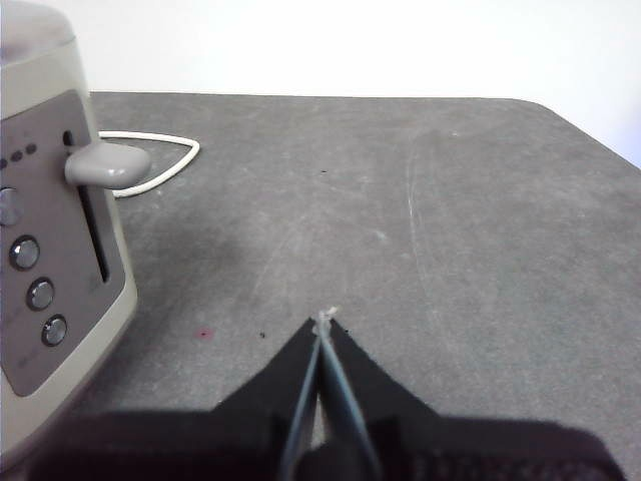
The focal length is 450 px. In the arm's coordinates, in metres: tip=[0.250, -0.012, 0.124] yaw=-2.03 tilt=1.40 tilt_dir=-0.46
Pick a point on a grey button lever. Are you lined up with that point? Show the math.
Grey button lever: at (109, 164)
Where the gripper would land, going straight down: below the picture
Gap right in the picture: about -0.097 m
Gap up in the picture: about 0.085 m
Picture right, in the arm's axes = (cos(yaw), sin(yaw)) = (cos(-2.03), sin(-2.03)) = (-0.443, -0.896)
Picture up, in the arm's axes = (-sin(yaw), cos(yaw)) = (0.896, -0.443)
Move = gap right * picture right + gap up * picture up = -0.097 * (-0.443, -0.896) + 0.085 * (0.896, -0.443) = (0.119, 0.049) m
Target = tip + move = (0.250, -0.012) + (0.119, 0.049) = (0.369, 0.037) m
Distance to move = sqrt(0.119^2 + 0.049^2) = 0.129 m
Lined up (within 0.02 m)? 0.129 >= 0.02, so no
